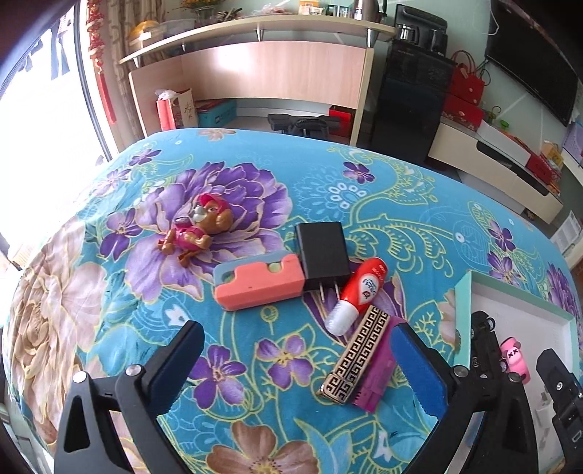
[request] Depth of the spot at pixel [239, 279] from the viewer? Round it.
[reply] 17 cm.
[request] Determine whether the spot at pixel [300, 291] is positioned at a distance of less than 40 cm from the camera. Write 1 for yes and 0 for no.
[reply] 1
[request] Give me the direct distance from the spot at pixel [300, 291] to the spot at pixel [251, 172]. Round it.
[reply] 18 cm.
